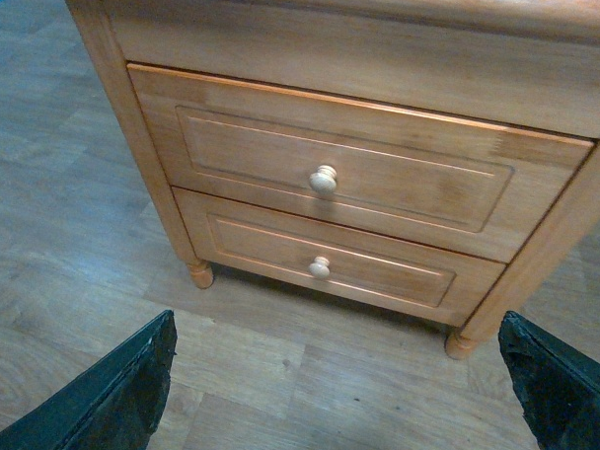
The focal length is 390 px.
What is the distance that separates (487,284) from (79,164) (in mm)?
835

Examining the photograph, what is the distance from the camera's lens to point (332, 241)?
0.441m

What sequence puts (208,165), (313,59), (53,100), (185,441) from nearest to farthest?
1. (313,59)
2. (208,165)
3. (185,441)
4. (53,100)

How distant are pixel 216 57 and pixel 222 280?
424 millimetres

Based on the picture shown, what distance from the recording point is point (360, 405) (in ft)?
1.756

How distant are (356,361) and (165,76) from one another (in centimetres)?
45.3

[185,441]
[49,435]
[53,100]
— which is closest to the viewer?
[49,435]

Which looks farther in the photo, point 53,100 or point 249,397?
point 53,100

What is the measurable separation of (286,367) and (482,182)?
15.20 inches

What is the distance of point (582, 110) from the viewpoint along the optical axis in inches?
10.10

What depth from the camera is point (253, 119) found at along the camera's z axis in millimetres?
348

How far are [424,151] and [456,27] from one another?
0.098 metres

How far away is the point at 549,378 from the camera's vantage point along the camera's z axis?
0.081 meters

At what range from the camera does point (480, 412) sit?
530 millimetres

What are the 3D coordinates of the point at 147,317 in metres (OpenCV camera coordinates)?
(-0.245, 0.148, 0.624)

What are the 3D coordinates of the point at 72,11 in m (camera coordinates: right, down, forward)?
(-0.185, -0.174, 0.319)

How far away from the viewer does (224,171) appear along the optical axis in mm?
407

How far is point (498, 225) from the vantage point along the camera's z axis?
35.0cm

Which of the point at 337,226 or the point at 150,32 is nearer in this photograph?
the point at 150,32

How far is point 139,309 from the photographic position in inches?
24.92

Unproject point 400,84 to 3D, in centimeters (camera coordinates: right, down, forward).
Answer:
(7.1, -10.0, 28.2)

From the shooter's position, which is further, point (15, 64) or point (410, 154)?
point (15, 64)

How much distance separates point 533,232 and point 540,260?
0.121 ft
